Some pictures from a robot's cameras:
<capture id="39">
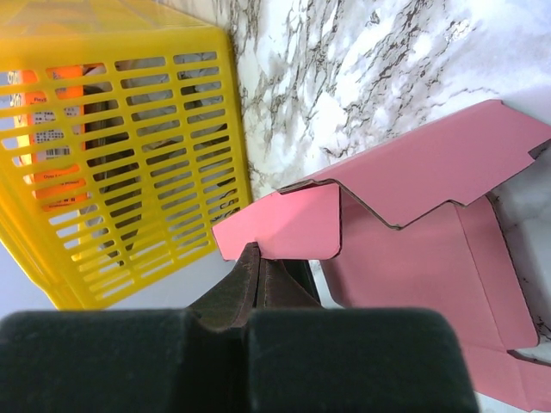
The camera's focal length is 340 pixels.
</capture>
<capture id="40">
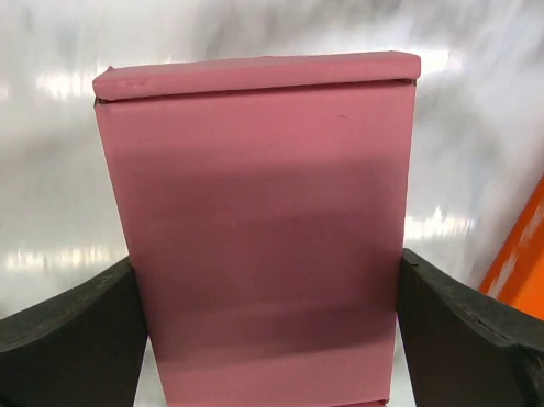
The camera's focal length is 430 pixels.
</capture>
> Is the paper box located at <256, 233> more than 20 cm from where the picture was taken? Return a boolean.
False
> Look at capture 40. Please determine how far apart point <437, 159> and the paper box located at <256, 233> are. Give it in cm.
Looks like 9.8 cm.
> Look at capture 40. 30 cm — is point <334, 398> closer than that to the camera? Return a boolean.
True
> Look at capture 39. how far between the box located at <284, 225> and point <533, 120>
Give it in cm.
approx 8.9 cm
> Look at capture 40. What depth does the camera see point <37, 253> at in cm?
Approximately 18.8 cm.
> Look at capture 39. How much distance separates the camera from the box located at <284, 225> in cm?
About 12.5 cm from the camera.
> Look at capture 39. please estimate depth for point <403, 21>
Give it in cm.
The depth is 14.2 cm.
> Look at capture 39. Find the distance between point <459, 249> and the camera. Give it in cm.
The depth is 13.9 cm.
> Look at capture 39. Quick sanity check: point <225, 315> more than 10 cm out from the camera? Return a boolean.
False
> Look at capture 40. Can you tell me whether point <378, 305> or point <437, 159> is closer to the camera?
Point <378, 305> is closest.
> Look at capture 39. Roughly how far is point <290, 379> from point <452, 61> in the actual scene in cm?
I'd say 13.8 cm.
